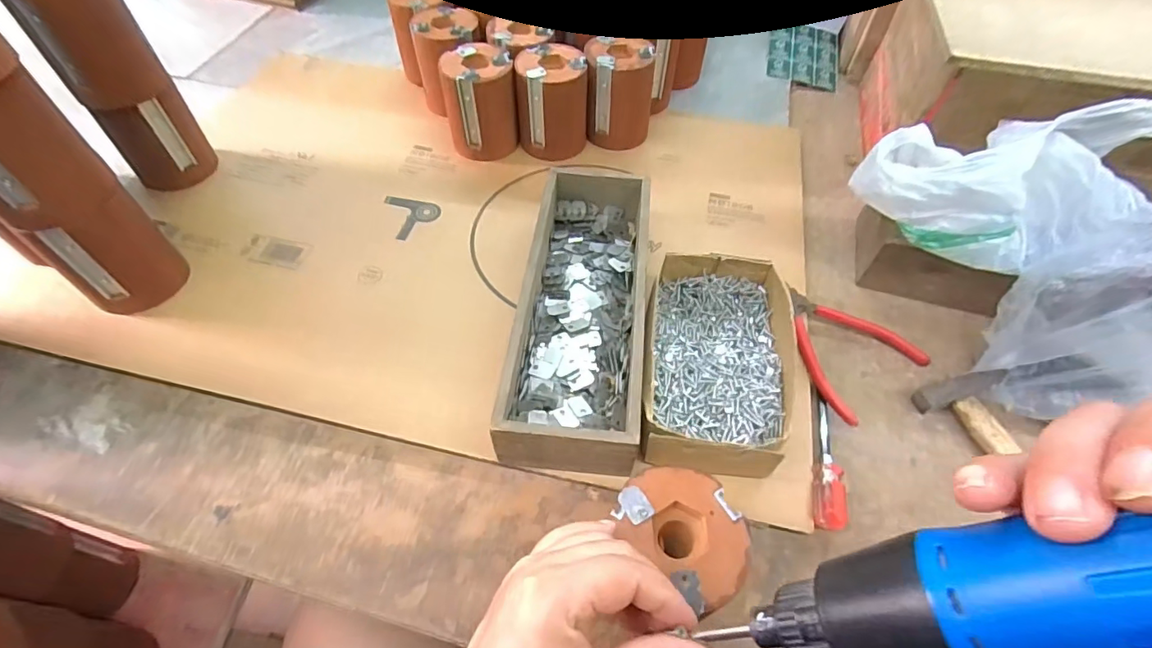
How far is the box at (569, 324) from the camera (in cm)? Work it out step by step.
Endpoints: (588, 172), (561, 471)
Real size ≈ 26.1 cm
Size in pixels = √((588 - 561)² + (471 - 172)²) = 300 px
Focal length ≈ 520 px
Distance from the camera = focal length × real size / size in pixels = 520 × 26.1 / 300 = 45.2 cm
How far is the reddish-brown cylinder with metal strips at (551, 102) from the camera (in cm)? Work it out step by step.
Endpoints: (550, 43), (550, 161)
Real size ≈ 13.7 cm
Size in pixels = 161 - 43 = 118 px
Distance from the camera = focal length × real size / size in pixels = 520 × 13.7 / 118 = 60.4 cm
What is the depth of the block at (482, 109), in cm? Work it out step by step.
Endpoints: (471, 42), (489, 161)
Real size ≈ 13.7 cm
Size in pixels = √((489 - 471)² + (161 - 42)²) = 120 px
Distance from the camera = focal length × real size / size in pixels = 520 × 13.7 / 120 = 59.4 cm
